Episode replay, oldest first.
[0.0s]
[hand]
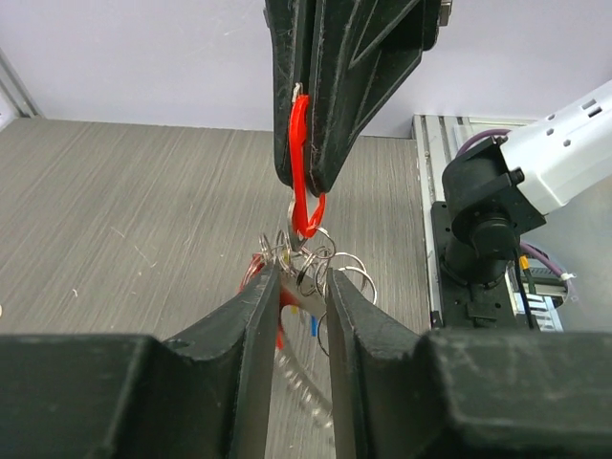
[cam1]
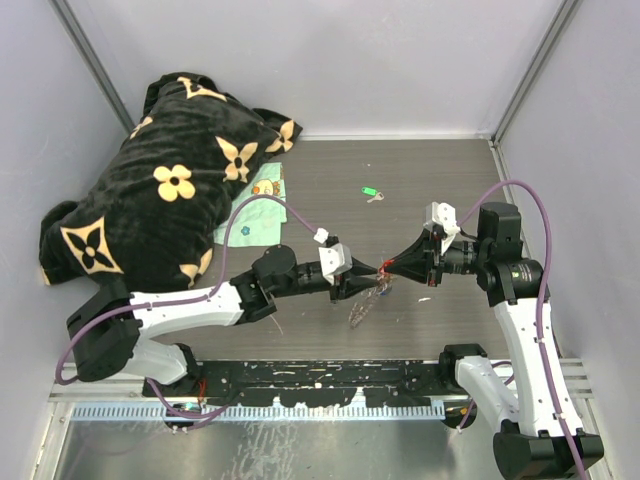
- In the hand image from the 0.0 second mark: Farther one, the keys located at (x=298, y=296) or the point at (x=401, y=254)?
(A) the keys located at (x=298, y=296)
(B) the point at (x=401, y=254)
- (B) the point at (x=401, y=254)
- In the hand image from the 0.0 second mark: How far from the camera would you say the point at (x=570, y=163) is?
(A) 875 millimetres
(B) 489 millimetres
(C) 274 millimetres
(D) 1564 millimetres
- (C) 274 millimetres
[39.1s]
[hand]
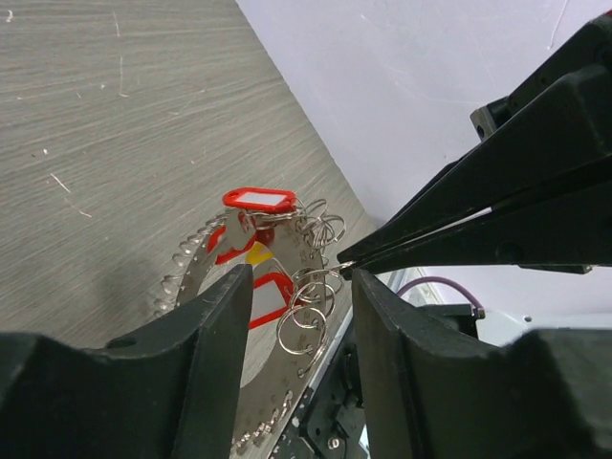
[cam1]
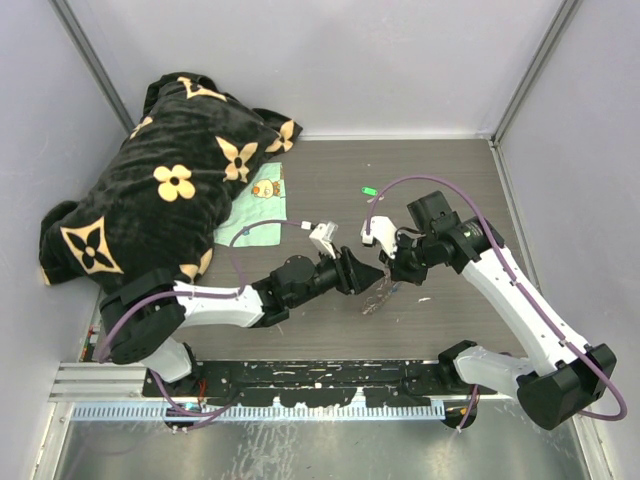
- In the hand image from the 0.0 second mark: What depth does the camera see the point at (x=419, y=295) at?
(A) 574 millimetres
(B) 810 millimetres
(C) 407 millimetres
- (C) 407 millimetres
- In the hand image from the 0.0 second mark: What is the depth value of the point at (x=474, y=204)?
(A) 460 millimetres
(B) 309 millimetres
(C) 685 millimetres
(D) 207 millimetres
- (B) 309 millimetres
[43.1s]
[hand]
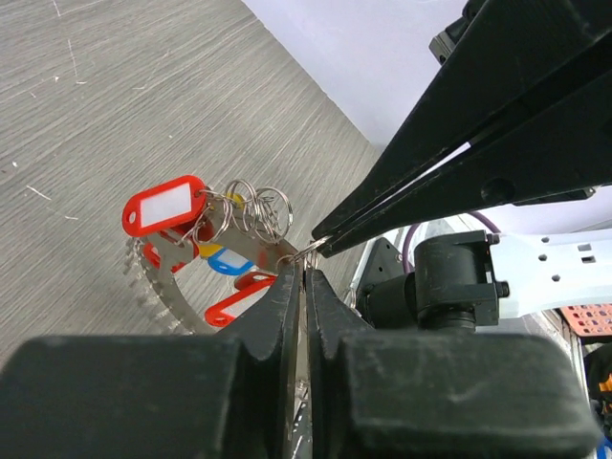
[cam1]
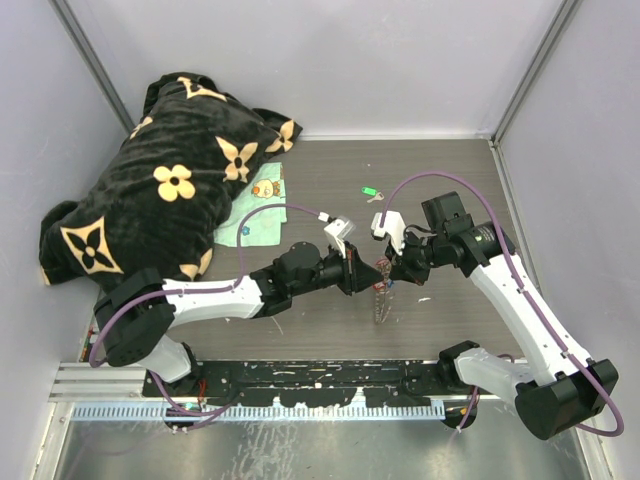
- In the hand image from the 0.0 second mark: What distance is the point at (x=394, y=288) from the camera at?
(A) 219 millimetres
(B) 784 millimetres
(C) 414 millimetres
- (C) 414 millimetres
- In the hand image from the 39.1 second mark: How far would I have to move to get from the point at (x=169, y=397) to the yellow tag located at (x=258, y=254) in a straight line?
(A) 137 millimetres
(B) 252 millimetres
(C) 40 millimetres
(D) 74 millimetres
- (A) 137 millimetres
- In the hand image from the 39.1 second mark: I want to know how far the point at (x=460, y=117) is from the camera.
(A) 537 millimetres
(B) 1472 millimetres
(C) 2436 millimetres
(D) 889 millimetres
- (A) 537 millimetres
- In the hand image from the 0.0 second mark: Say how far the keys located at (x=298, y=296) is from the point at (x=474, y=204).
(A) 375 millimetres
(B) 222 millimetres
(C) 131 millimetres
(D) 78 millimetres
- (B) 222 millimetres
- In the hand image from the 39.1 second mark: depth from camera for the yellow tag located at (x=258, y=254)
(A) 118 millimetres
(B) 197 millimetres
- (B) 197 millimetres
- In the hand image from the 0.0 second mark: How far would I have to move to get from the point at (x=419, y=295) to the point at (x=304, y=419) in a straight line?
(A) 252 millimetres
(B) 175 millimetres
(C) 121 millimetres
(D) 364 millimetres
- (B) 175 millimetres
